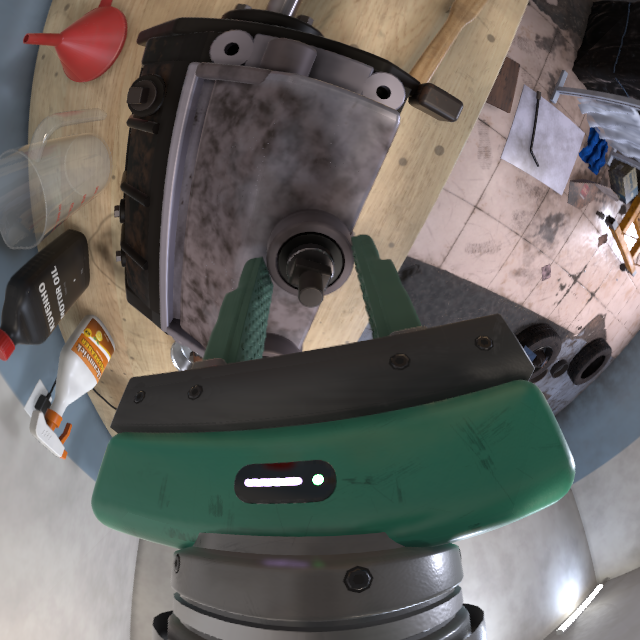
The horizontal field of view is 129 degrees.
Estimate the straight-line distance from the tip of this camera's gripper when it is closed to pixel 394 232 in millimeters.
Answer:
266

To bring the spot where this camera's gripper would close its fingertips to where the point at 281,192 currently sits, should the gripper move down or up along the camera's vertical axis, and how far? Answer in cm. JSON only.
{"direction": "up", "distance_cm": 3.6}

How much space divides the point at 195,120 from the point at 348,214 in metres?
0.119

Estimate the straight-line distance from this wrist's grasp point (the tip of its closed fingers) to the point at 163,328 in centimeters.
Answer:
16.7

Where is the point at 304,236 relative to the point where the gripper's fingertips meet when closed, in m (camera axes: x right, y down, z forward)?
(-0.003, -0.011, -0.012)

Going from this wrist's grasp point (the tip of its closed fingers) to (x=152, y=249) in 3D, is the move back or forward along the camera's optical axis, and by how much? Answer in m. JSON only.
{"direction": "forward", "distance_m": 0.062}

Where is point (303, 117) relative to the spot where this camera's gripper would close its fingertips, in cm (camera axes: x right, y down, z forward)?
(-0.3, -6.6, -3.7)

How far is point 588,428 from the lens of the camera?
2.441 meters

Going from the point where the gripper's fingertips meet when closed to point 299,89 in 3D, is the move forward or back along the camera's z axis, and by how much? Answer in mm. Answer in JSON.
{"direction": "back", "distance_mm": 47}

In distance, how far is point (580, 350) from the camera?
203.4cm

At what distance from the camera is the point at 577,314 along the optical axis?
5.672 feet

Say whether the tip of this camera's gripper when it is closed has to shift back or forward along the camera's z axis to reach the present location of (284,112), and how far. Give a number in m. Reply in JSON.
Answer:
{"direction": "back", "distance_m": 0.039}

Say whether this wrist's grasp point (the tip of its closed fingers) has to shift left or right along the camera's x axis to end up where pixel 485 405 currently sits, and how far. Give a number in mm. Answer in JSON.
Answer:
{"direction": "right", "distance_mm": 37}

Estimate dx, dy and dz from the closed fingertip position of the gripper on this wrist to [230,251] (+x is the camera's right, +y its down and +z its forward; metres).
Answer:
(-0.049, -0.011, 0.015)

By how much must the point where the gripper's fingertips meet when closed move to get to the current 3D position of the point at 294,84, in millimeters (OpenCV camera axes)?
(-7, -79, -48)

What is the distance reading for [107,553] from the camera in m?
0.650

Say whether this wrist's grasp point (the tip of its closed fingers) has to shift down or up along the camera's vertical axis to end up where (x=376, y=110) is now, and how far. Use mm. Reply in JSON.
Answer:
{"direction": "up", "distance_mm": 71}

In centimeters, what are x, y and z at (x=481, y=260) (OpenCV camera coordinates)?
(91.9, -33.9, 141.5)

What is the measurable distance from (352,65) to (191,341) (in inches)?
9.56
